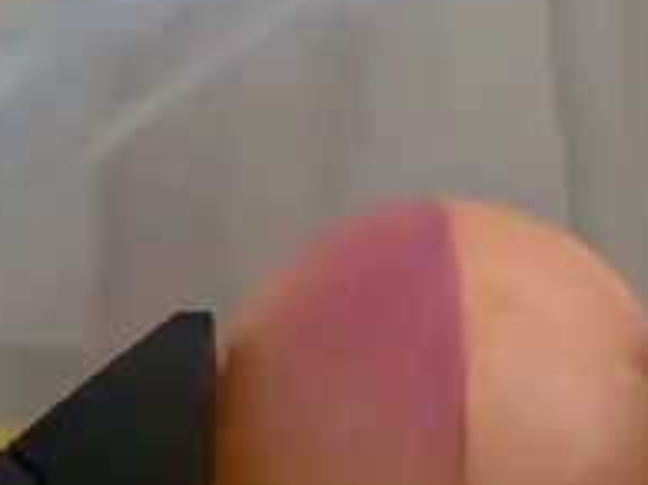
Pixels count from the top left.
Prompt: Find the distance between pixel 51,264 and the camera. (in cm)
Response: About 15.7 cm.

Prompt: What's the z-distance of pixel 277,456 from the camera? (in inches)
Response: About 3.9 in.

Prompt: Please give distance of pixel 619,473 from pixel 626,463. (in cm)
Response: About 0.1 cm.

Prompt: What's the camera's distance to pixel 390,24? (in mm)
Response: About 168 mm.

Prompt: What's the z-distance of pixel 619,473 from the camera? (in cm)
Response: About 9.4 cm.

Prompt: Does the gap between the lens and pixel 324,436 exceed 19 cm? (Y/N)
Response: N.

